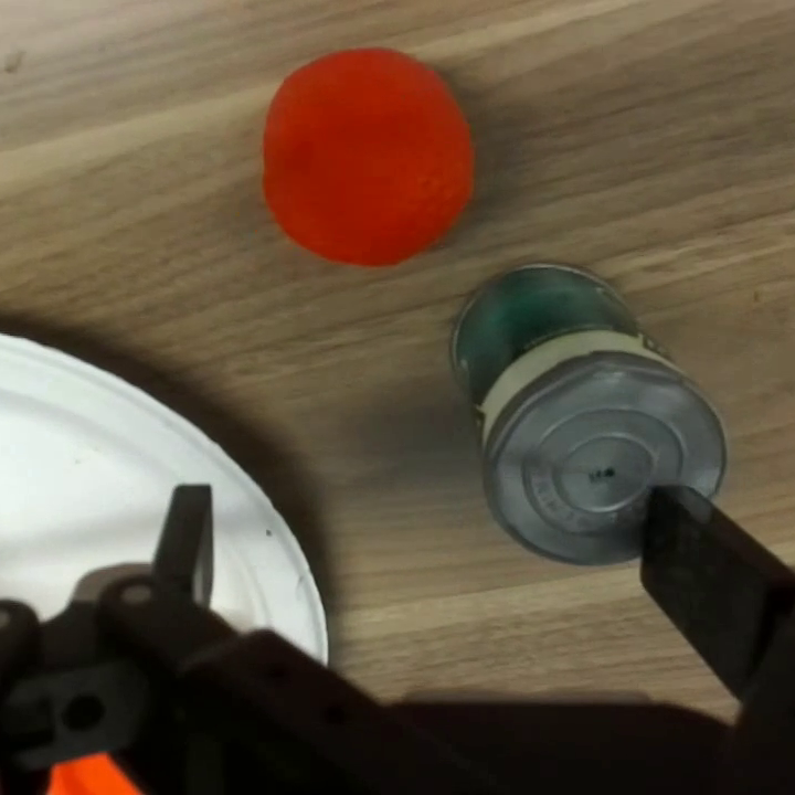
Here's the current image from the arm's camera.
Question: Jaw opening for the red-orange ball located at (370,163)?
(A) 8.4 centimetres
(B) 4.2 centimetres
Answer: B

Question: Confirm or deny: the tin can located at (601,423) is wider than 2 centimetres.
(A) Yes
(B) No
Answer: A

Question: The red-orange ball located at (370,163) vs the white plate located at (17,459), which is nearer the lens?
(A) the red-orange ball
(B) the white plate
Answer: A

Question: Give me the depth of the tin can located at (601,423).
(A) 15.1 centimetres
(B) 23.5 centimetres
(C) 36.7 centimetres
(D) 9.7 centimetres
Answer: A

